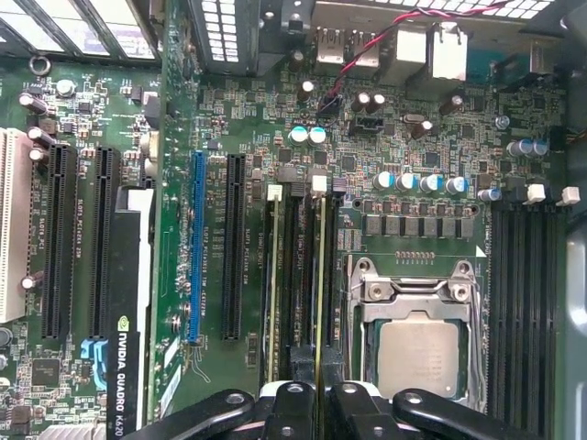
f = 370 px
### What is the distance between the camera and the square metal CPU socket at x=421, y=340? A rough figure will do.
The depth is 0.19 metres.

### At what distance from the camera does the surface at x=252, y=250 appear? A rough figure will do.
0.18 metres, roughly.

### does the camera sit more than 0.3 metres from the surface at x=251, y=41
Nope.

